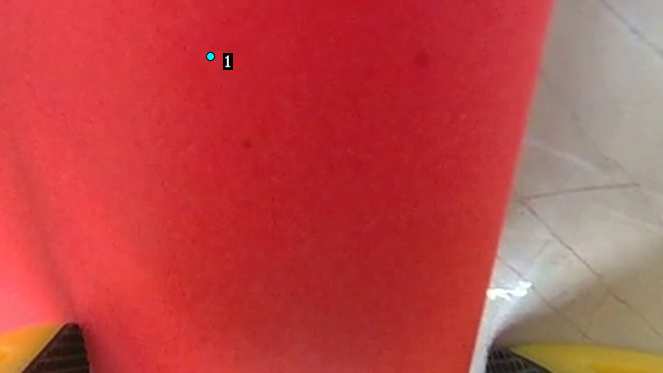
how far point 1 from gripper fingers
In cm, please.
4.7 cm
